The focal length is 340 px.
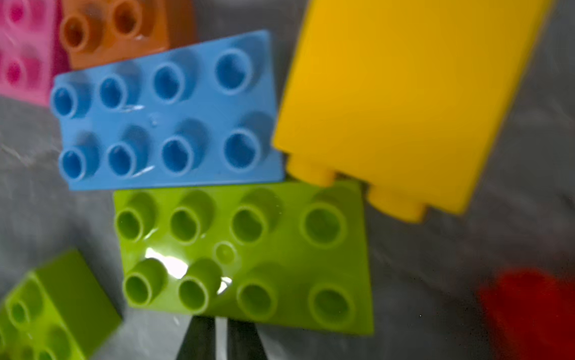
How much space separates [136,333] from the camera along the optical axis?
11.8cm

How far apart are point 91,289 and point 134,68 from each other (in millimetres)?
78

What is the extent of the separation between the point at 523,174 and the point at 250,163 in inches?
2.37

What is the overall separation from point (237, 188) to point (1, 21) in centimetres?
8.5

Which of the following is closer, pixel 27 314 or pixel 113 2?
pixel 113 2

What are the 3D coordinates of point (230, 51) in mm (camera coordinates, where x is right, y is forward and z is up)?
(-12, 68, 25)

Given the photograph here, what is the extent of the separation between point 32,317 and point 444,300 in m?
0.12

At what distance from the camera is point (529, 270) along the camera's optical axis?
0.298 ft

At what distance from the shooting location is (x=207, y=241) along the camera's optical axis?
0.08 m

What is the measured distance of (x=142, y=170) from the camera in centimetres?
8.0

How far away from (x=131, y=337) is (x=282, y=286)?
0.237ft

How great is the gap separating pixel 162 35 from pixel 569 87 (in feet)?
0.29

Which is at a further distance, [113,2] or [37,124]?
[37,124]

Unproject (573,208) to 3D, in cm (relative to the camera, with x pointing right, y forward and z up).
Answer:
(5.9, 8.7, -0.4)

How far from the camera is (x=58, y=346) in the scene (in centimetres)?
9.9

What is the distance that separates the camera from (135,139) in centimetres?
8.0

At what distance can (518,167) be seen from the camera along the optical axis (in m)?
0.09

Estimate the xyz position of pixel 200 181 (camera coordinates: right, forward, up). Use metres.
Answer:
(-0.021, 0.078, 0.000)

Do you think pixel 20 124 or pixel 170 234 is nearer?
pixel 170 234

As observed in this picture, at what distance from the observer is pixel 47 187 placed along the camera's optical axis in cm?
11.3

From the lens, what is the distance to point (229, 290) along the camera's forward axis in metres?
0.08
